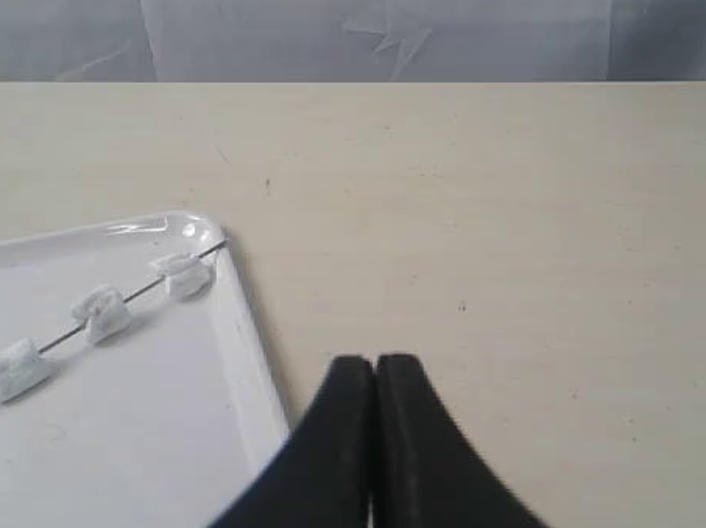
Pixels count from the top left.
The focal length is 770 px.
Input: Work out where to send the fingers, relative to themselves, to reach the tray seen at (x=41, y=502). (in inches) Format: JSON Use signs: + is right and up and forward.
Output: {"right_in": -5.4, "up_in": -6.1, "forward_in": 6.2}
